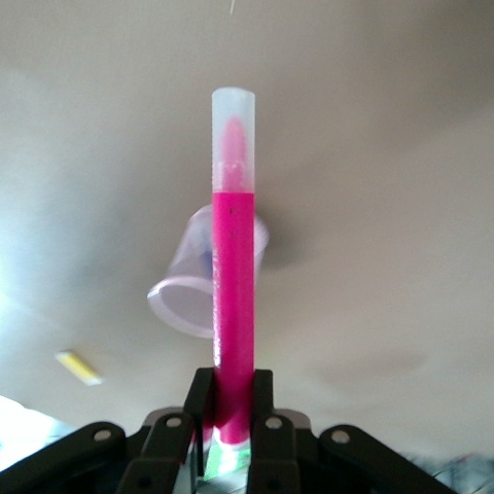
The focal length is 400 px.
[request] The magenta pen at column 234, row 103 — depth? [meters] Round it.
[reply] Roughly 0.13 meters.
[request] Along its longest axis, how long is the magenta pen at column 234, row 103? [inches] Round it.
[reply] close to 5 inches
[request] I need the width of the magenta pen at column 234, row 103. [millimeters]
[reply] 14 millimeters, roughly.
